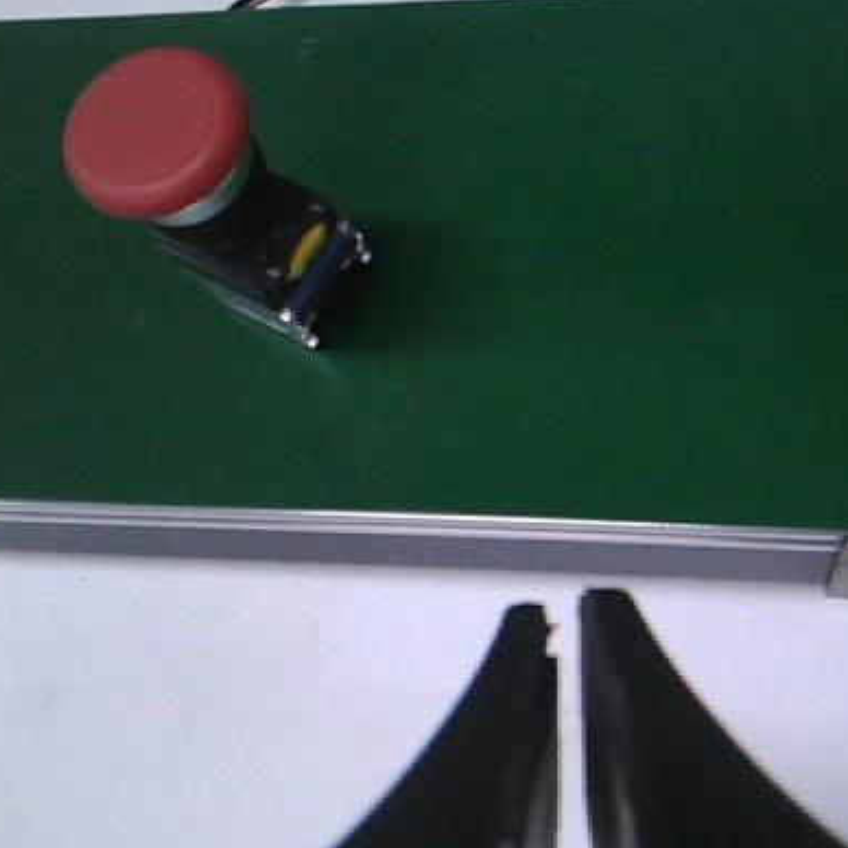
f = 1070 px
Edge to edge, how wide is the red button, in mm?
~35mm.
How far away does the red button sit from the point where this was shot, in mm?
~203mm.
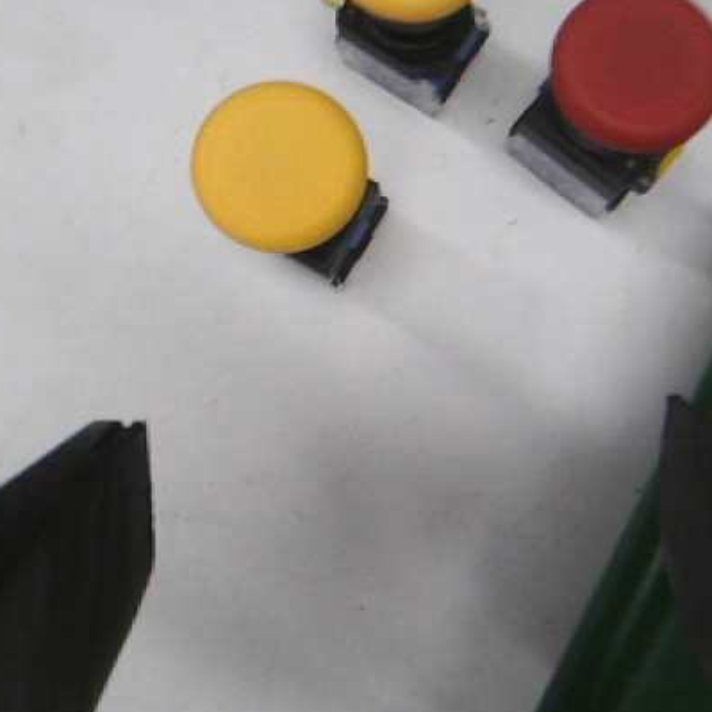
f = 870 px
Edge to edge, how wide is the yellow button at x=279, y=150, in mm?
~37mm.
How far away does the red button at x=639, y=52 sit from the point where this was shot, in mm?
~191mm.
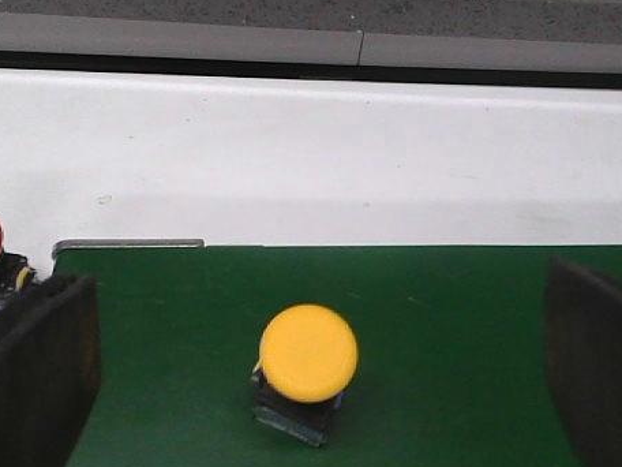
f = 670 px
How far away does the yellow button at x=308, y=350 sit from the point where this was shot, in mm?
~273mm.
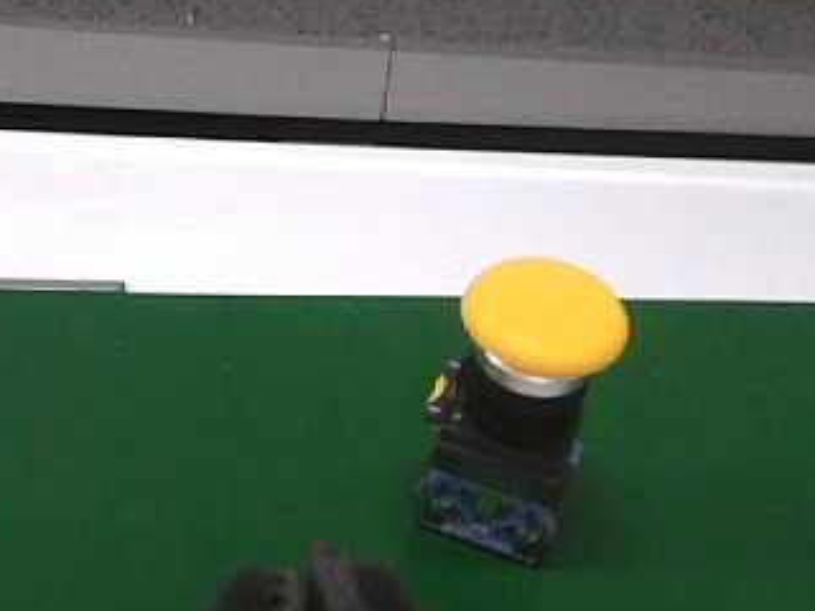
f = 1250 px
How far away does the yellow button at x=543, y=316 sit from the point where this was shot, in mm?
~292mm.
